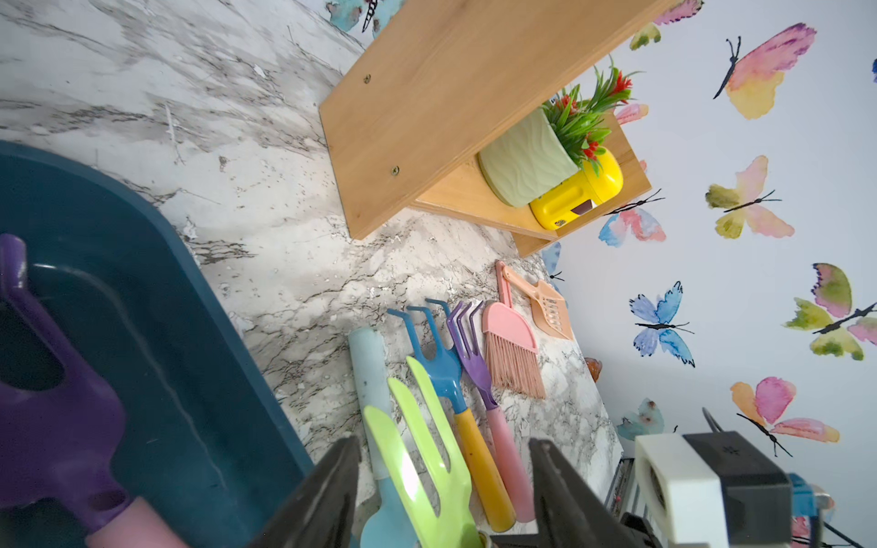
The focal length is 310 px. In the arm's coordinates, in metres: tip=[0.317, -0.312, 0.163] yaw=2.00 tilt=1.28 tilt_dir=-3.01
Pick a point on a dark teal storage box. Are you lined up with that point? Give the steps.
Dark teal storage box: pixel (211, 455)
Spot straight below the gripper: (265, 496)
Offset right in the image: about -0.034 m
Offset up in the image: about 0.014 m
Image right, in the arm's axes = (cos(yaw), sin(yaw)) = (cos(2.00), sin(2.00)) = (-0.416, 0.909)
Image up, in the arm's axes = (-sin(yaw), cos(yaw)) = (-0.909, -0.416)
Move = offset right * image right + offset up * image up = -0.034 * (-0.416, 0.909) + 0.014 * (-0.909, -0.416) = (0.001, -0.037) m
Target = tip + move = (0.317, -0.312) + (0.001, -0.037) = (0.318, -0.349) m
Length of the move = sqrt(0.001^2 + (-0.037)^2) = 0.037 m
Lined up (within 0.02 m)? 0.037 >= 0.02, so no
